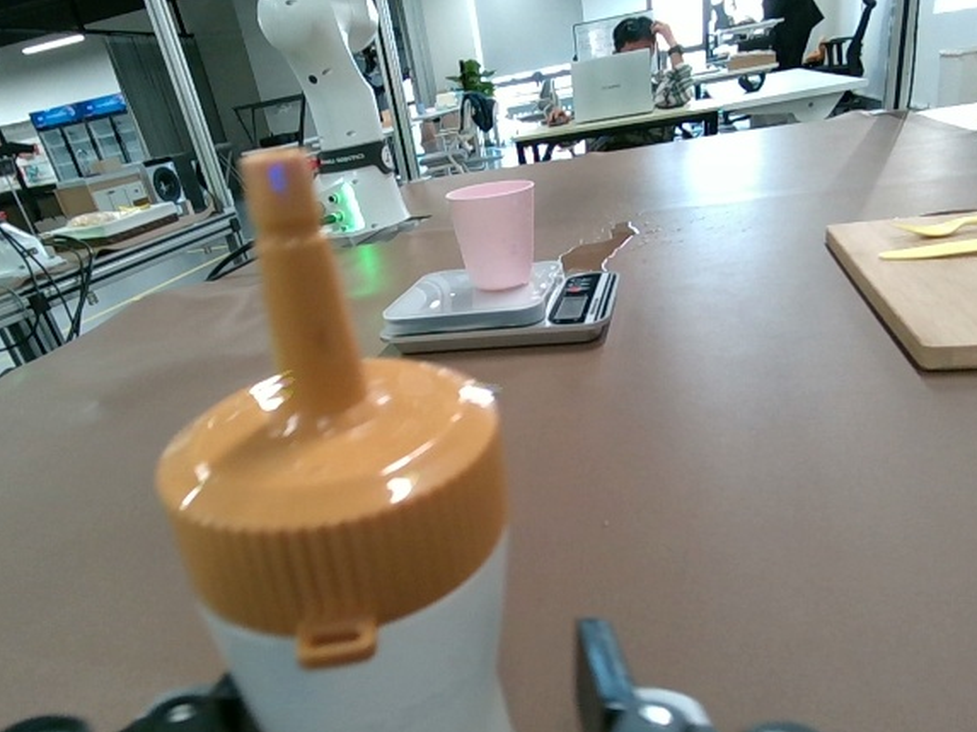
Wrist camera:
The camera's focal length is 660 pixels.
1. To widen the gap between the orange nozzle cap at pixel [333, 478] and the cup, which way in the picture should the orange nozzle cap at pixel [333, 478] be slid, left or right?
Left.
2. Would someone who claims the orange nozzle cap at pixel [333, 478] lies left of the image centre be mistaken?
No.
3. If the cup and the orange nozzle cap at pixel [333, 478] were towed in a line straight toward the camera, would the orange nozzle cap at pixel [333, 478] be in front?
Yes.
4. Someone says the orange nozzle cap at pixel [333, 478] is farther from the camera than the cup. Are they right?
No.
